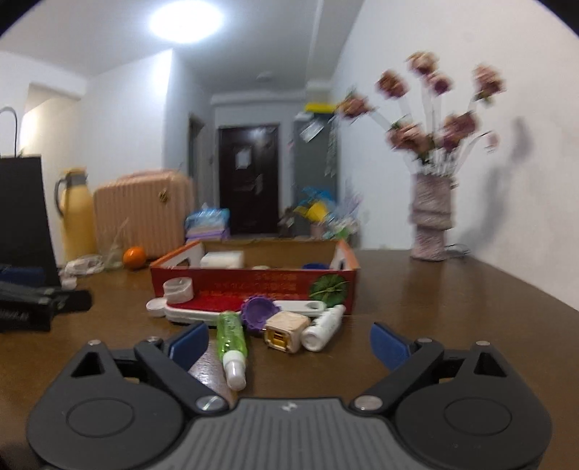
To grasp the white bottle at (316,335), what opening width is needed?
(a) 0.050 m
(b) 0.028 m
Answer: (b) 0.028 m
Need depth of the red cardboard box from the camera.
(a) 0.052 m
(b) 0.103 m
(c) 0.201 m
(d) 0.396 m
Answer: (d) 0.396 m
